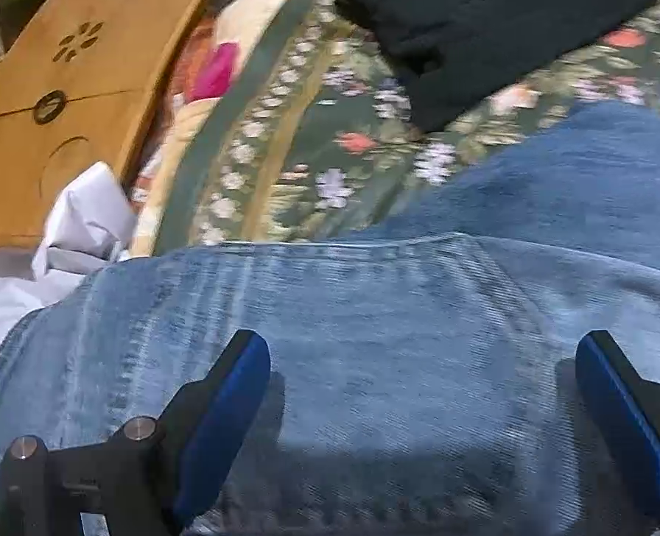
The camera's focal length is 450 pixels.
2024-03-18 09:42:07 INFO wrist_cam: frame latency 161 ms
**Does the spot at column 353, row 2 appear deeper in the image than the spot at column 635, row 422? Yes or no?**
Yes.

**I'd like the distance from the camera to the spot at column 495, row 1.**
About 295 millimeters.

**Less than 170 millimeters from the camera: is that where the spot at column 75, row 82 is? Yes or no?**
No.

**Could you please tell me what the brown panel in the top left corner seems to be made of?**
It seems to be made of wood.

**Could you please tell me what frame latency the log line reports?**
161 ms

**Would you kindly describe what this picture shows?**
Two gripper fingers are held over blue fabric, with a flower-patterned cloth, some black fabric, a white cloth and a brown panel with cut-out shapes beyond it.

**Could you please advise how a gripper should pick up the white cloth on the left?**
Pinch a raised fold gently and lift it slowly so that it doesn't snag or pull other fabric along.

